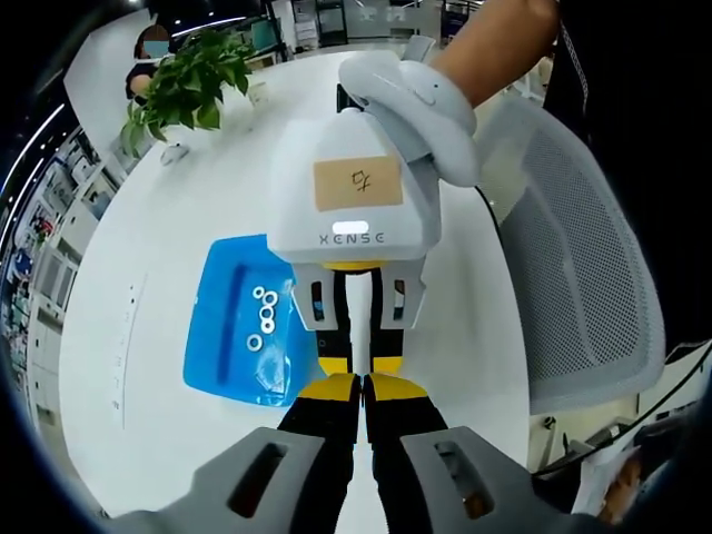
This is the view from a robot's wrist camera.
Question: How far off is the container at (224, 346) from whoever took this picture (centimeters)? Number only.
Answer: 23

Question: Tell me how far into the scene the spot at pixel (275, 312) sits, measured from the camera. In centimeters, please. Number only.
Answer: 25

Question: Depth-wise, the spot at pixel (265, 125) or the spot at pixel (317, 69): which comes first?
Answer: spot at pixel (265, 125)

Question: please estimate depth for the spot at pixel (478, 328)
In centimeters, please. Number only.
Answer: 22

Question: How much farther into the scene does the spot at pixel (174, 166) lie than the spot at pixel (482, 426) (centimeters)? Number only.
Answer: 30

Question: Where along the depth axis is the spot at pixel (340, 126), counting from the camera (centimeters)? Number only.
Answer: 7

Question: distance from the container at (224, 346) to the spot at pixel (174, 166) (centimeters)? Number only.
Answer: 60

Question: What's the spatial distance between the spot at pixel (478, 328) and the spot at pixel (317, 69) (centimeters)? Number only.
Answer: 118

